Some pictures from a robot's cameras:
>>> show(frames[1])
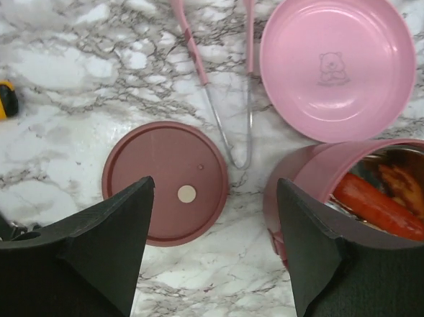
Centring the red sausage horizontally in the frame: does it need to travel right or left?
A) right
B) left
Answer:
B)
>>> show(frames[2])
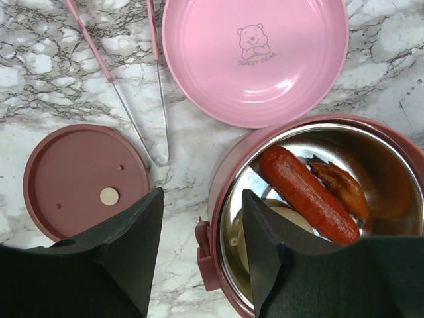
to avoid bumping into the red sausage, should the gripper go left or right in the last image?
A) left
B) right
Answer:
A)
